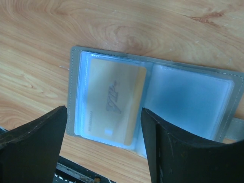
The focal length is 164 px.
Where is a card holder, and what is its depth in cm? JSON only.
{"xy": [186, 95], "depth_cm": 13.5}
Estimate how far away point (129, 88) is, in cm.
15.6
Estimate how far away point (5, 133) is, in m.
0.085
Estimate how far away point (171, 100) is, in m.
0.144
